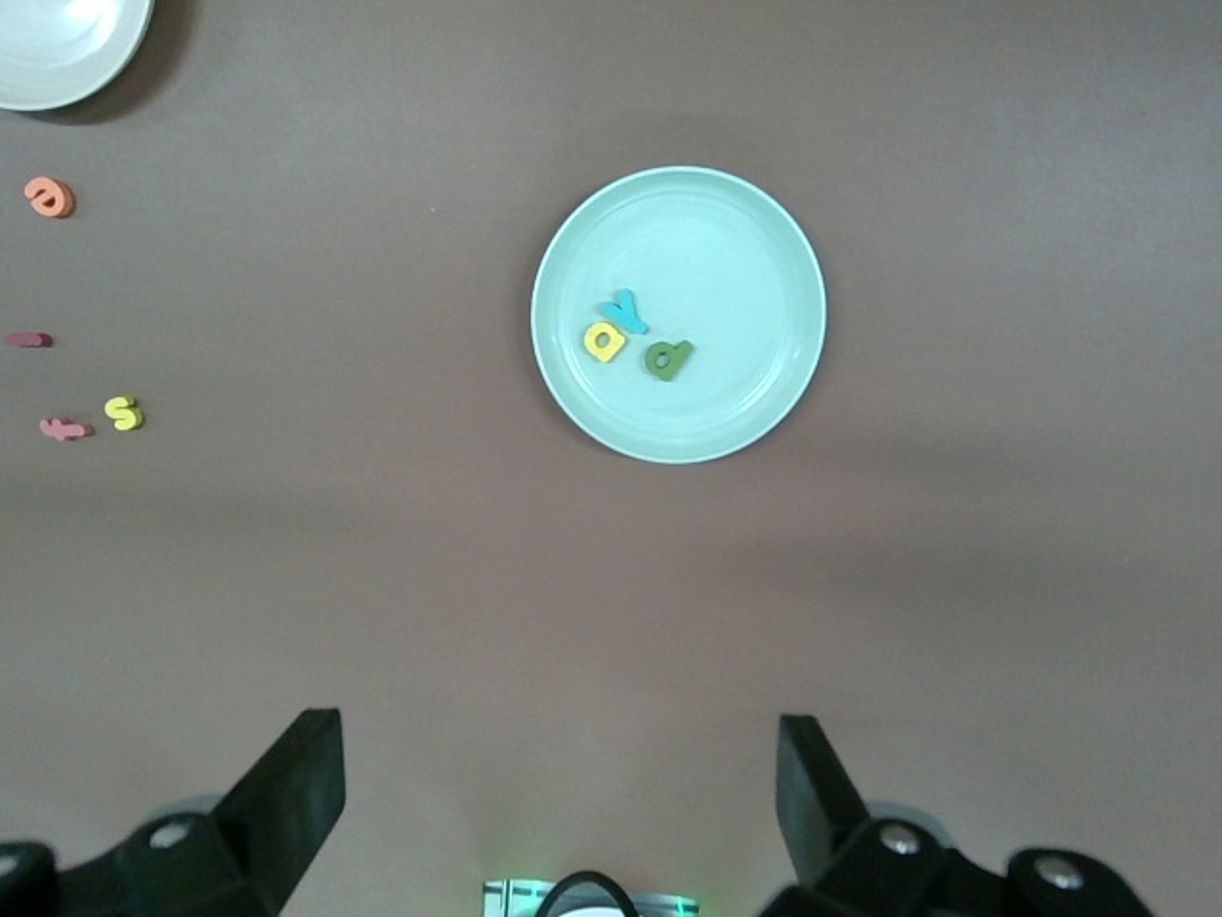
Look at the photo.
Input: In the robot's view, is the round pale mint-green plate located at (718, 266) narrower than 50 centimetres?
Output: Yes
Input: Seen in the photo, is the cream-white plate located at (65, 48) positioned left or right of the round pale mint-green plate located at (718, 266)?
Output: Left
Input: To be placed on the cream-white plate located at (65, 48), does the round pale mint-green plate located at (718, 266) have to go down or up in the frame?
Output: Up
